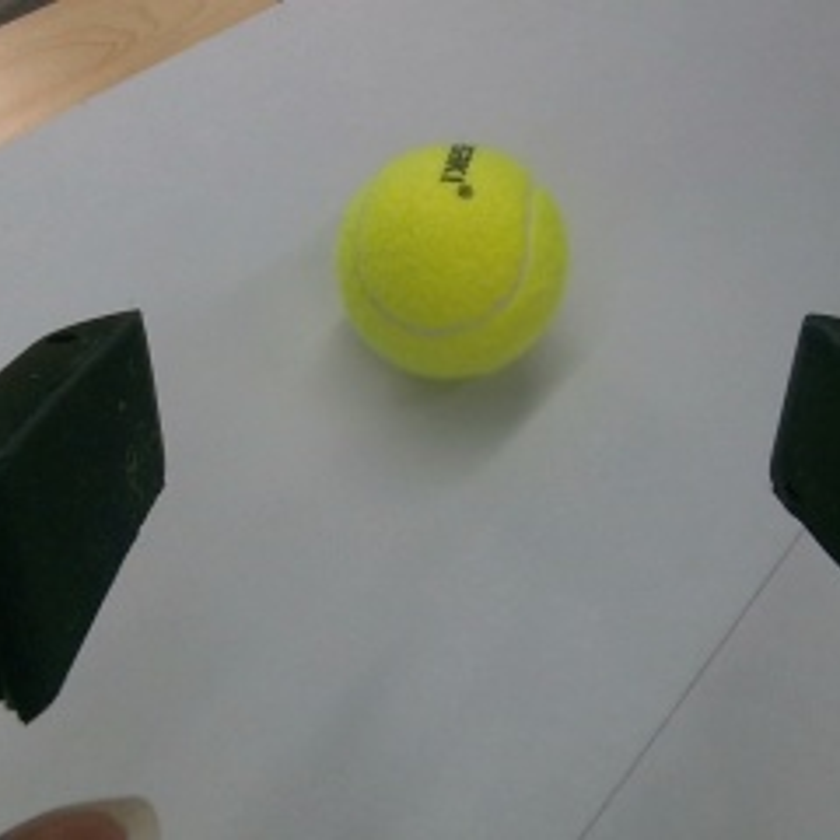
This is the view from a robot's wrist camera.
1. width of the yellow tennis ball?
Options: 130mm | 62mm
62mm
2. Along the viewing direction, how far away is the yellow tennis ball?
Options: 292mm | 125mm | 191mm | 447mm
191mm
